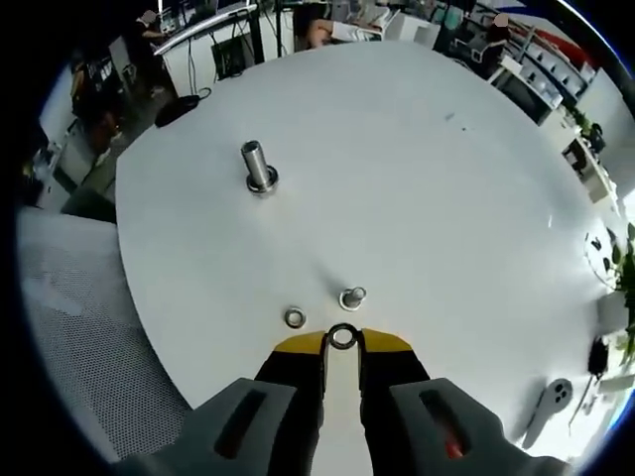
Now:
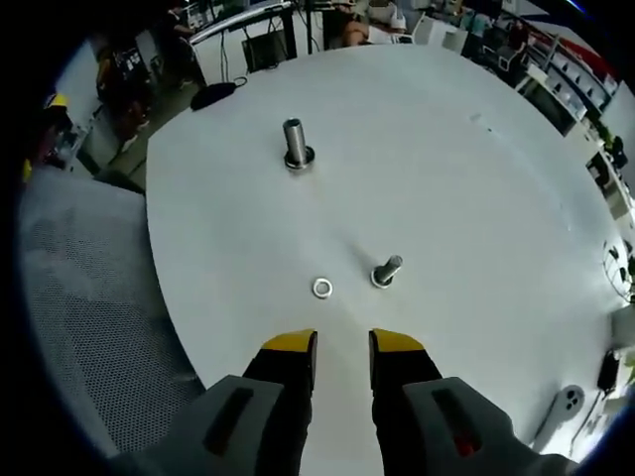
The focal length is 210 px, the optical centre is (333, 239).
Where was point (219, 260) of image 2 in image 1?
[192, 292]
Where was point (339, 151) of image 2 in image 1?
[303, 168]
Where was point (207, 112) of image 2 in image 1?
[171, 129]
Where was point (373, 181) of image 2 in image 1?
[339, 200]
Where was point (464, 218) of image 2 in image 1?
[436, 230]
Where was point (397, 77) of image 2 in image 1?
[365, 80]
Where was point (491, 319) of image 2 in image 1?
[468, 330]
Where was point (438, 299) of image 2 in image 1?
[411, 317]
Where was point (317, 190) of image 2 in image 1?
[281, 214]
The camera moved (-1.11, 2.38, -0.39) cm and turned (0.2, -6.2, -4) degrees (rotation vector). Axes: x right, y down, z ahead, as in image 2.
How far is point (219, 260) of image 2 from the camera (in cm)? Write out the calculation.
In image 1: (192, 292)
Lens distortion: too large to triangulate
Depth by eye: about 19.2 cm
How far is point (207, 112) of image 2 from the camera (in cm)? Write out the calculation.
In image 1: (171, 129)
Lens distortion: too large to triangulate
Depth by eye: about 30.4 cm
